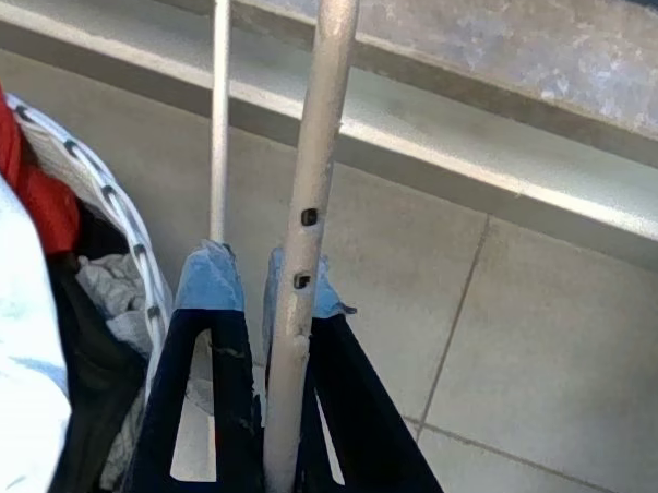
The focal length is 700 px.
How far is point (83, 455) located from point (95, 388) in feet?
0.13

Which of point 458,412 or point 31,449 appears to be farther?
point 458,412

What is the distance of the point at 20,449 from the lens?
0.36m

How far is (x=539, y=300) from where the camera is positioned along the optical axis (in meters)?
0.78

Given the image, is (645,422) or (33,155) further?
(645,422)

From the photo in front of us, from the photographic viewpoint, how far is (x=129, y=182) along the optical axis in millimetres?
773

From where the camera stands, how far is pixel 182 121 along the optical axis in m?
0.78

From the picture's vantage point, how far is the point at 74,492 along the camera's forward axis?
0.38m

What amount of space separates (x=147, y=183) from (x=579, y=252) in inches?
18.23

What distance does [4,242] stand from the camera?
15.36 inches

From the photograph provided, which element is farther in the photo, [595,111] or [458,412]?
[458,412]

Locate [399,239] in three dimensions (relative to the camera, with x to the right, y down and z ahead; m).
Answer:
(0.071, -0.007, 0.777)

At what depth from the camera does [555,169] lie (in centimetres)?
68.3

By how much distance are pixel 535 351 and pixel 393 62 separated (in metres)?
0.38

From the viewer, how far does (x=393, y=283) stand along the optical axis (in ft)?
2.52

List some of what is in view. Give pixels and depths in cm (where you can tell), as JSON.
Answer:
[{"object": "black garment", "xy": [91, 369], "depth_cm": 40.5}, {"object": "basket", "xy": [139, 242]}]

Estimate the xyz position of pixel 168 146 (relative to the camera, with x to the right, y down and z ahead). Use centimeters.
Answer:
(-17.8, -11.1, 77.6)

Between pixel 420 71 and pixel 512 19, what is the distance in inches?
2.69
